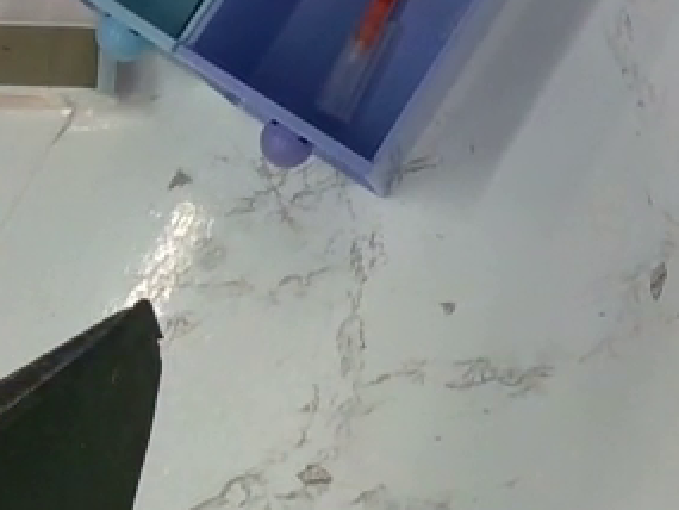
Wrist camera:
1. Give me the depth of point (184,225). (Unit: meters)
0.379 meters
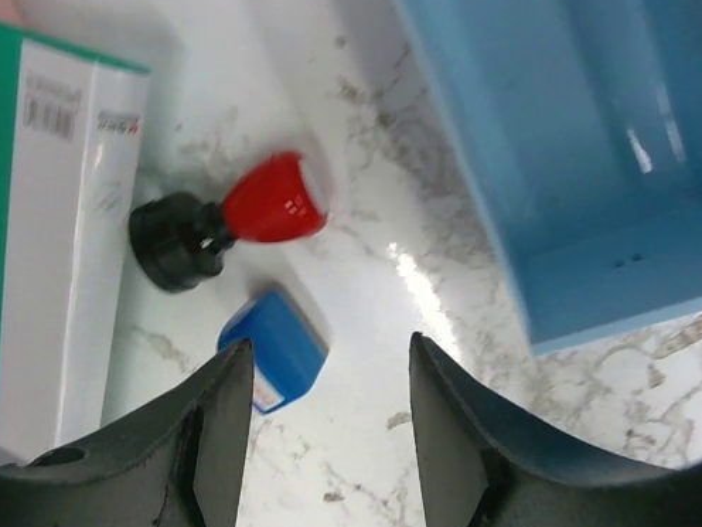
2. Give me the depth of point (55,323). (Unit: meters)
0.230 meters
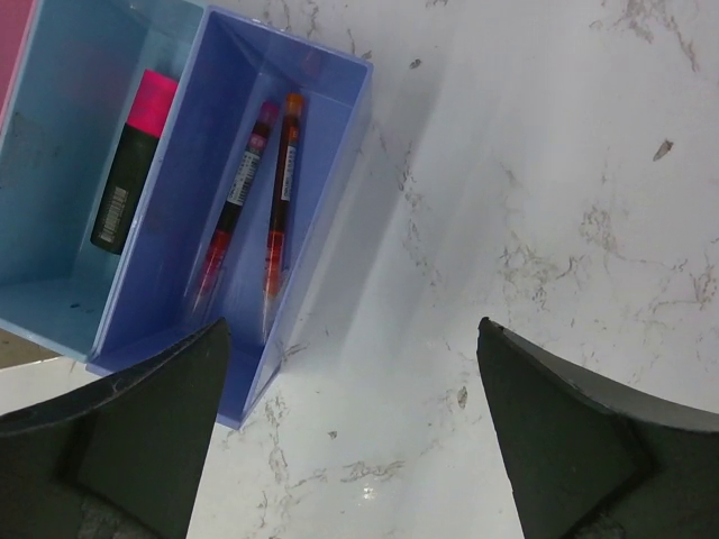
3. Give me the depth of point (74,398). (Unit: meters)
0.086 meters
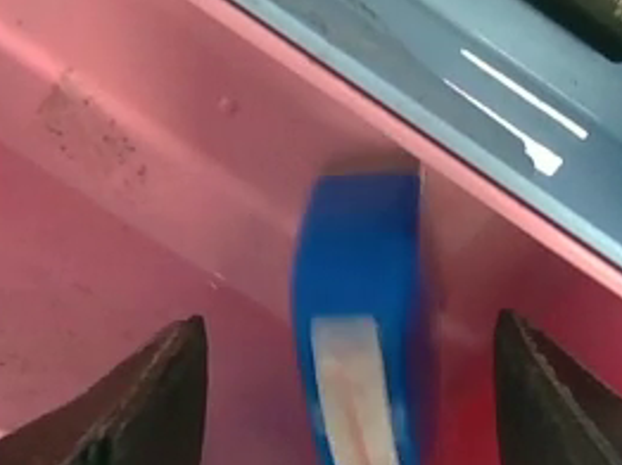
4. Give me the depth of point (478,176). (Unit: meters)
0.110 meters
